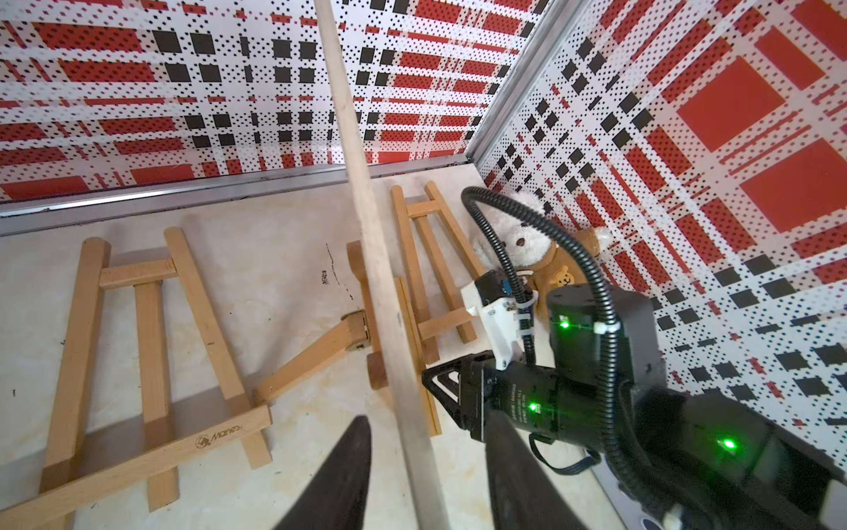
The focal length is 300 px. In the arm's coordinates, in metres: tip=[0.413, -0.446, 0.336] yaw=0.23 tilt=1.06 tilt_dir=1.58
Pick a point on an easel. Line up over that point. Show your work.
Easel: pixel (436, 255)
Spot straight below the gripper: (332, 450)
Error right in the picture ≈ 0.125 m
Error up in the picture ≈ 0.261 m
Picture right, in the arm's axes = (cos(yaw), sin(yaw)) = (cos(0.23), sin(0.23)) = (0.974, 0.228)
Picture up, in the arm's axes = (-sin(yaw), cos(yaw)) = (-0.228, 0.974)
Move = error right × picture right + error up × picture up = 0.125 × (0.974, 0.228) + 0.261 × (-0.228, 0.974) = (0.062, 0.283) m
Target = tip + move = (0.413, -0.446) + (0.062, 0.283) = (0.475, -0.163) m
Distance to move = √(0.062² + 0.283²) = 0.290 m
Lined up already (within 0.02 m)? 0.290 ≥ 0.02, so no
